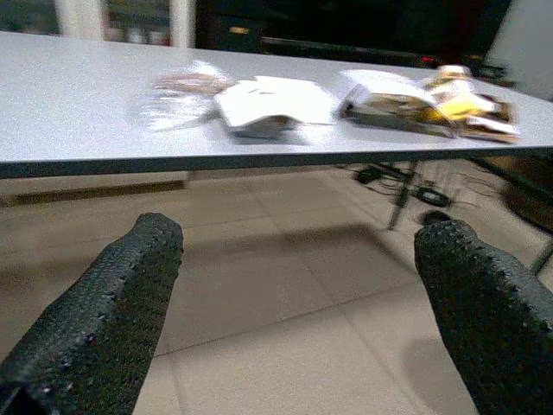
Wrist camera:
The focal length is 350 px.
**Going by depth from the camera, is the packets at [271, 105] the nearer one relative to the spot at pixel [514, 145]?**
yes

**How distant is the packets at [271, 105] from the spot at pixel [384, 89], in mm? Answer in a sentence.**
The vector from the spot at pixel [384, 89] to the packets at [271, 105] has a length of 186 millimeters.

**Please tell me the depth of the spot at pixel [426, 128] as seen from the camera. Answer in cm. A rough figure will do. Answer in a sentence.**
From where the picture was taken, the spot at pixel [426, 128] is about 58 centimeters away.

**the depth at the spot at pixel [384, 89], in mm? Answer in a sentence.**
Seen from the camera, the spot at pixel [384, 89] lies at a depth of 503 millimeters.

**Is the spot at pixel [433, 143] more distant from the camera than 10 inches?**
yes

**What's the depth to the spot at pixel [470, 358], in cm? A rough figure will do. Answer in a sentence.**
From the viewpoint of this photo, the spot at pixel [470, 358] is 8 centimeters away.

